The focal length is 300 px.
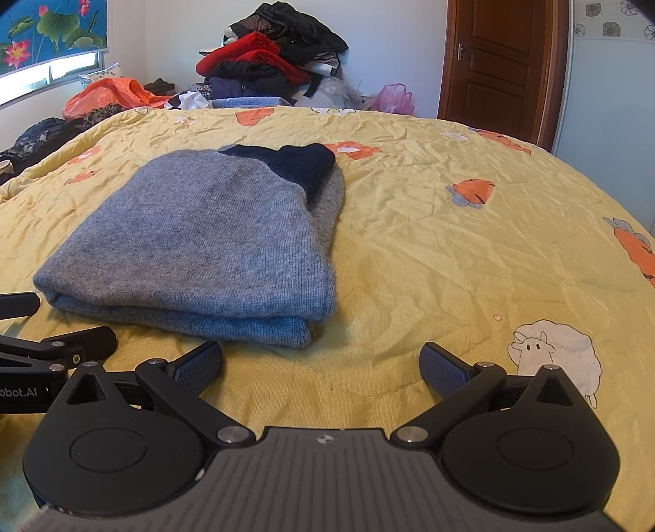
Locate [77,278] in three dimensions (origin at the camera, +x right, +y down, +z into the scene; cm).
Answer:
(-15.8, 0.3, 14.8)

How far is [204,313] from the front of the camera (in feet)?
0.460

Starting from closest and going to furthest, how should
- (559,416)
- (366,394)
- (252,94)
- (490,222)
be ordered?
1. (559,416)
2. (366,394)
3. (490,222)
4. (252,94)

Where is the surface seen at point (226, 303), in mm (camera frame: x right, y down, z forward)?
(-46, 14, 138)

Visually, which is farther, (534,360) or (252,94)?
(252,94)

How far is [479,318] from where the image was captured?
0.162m

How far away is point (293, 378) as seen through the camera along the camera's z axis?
0.133 metres

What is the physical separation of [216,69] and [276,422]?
1.954 m

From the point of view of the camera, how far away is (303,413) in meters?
0.120

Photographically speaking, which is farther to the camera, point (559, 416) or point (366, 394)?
point (366, 394)

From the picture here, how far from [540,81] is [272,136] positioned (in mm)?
2466

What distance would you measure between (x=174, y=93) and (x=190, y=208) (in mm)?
2789

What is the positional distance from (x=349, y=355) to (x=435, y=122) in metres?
0.699

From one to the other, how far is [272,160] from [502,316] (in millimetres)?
235

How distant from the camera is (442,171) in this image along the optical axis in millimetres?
355

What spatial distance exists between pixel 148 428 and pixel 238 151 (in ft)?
1.084

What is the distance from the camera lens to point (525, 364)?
13.4cm

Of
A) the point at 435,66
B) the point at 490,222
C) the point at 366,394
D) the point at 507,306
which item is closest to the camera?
the point at 366,394

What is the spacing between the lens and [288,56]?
4.915 feet

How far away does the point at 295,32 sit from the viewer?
4.870ft

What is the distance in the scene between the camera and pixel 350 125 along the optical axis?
21.26 inches

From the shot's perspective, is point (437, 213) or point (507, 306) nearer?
point (507, 306)

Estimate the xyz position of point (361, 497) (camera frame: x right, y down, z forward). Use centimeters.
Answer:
(0.6, 3.7, 4.0)
